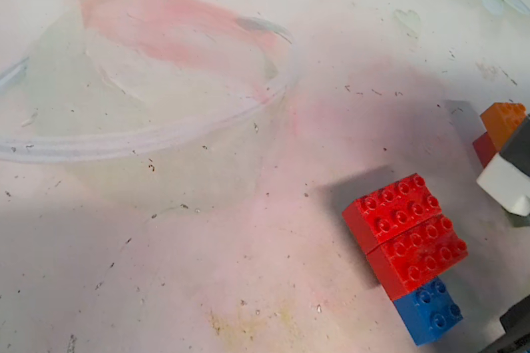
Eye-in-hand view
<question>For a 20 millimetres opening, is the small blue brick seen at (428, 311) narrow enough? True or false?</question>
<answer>false</answer>
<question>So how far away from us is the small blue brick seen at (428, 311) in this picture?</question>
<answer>around 11.5 inches</answer>
